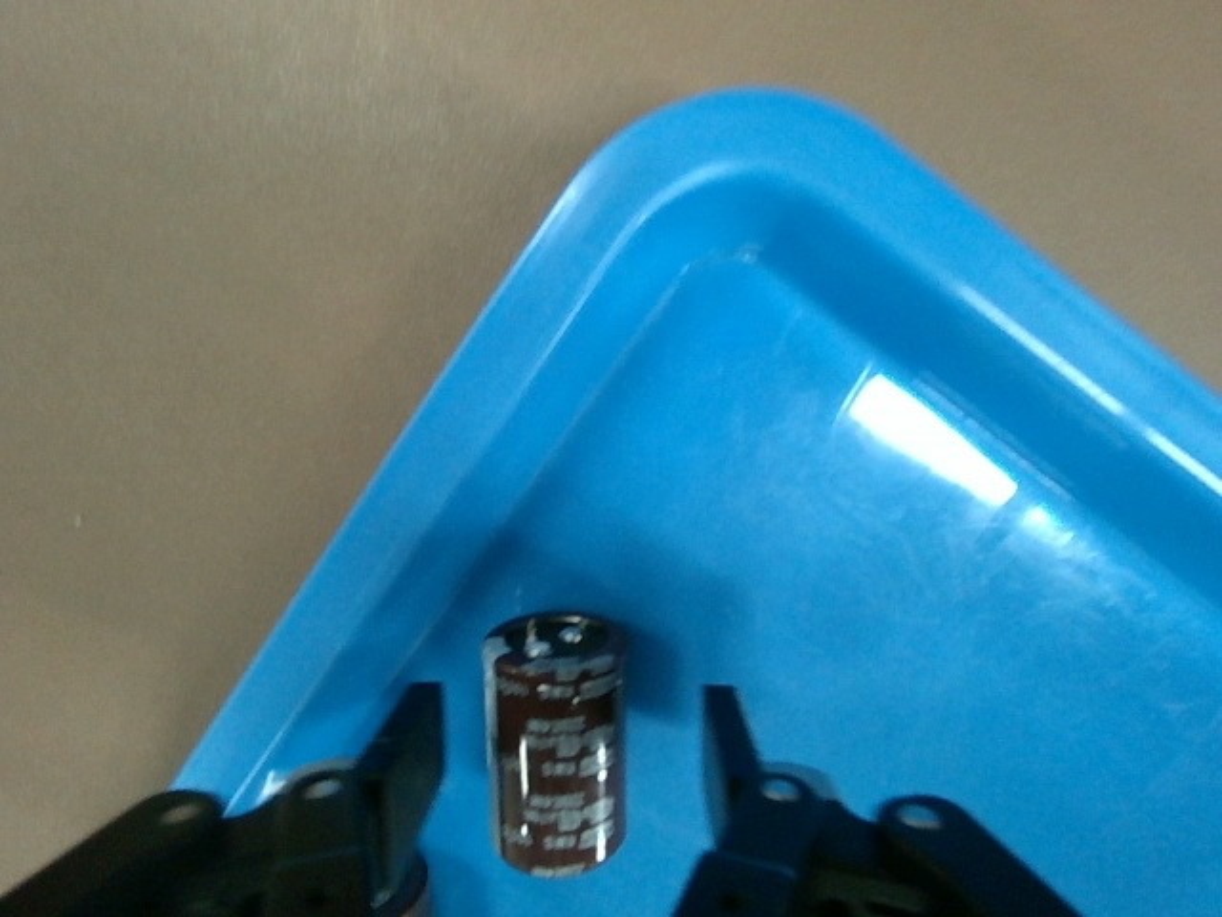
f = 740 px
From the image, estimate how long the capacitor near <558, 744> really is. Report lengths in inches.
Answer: 2.0 inches
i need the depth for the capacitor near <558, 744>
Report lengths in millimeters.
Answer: 138 millimeters
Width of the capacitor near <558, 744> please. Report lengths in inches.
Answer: 1.0 inches
